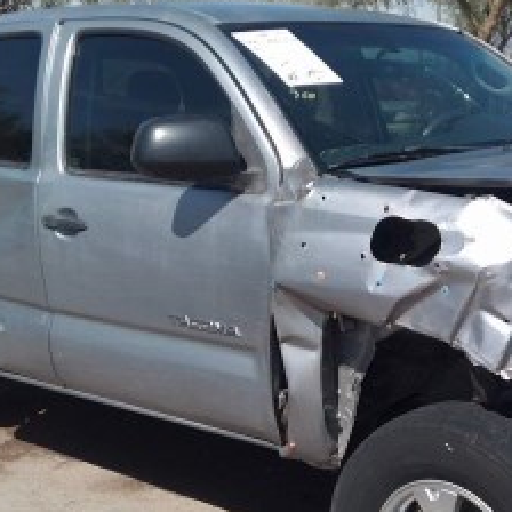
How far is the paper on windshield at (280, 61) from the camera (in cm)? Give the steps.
Edges: (231, 33), (342, 81)
Actual span ≈ 41.3 cm
Span in the image = √((342 − 231)² + (81 − 33)²) = 121 px
Focal length ≈ 1150 px
Distance from the camera = focal length × actual span / span in the image = 1150 × 41.3 / 121 = 392.5 cm
